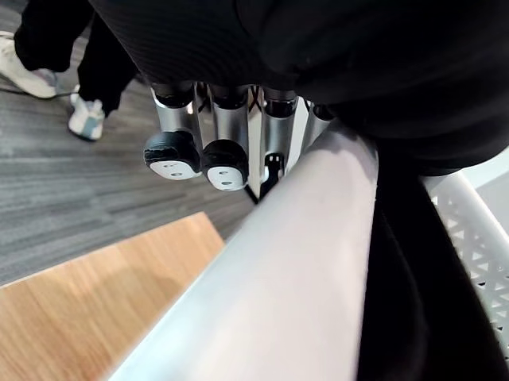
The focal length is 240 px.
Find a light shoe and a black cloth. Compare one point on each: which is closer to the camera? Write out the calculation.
Light shoe: at (87, 118), depth ≈ 82.6 cm
Black cloth: at (50, 28), depth ≈ 69.8 cm
Depths: 69.8 < 82.6
Closer: black cloth
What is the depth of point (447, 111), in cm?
5.6
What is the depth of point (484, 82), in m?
0.051
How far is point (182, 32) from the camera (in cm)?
6.2
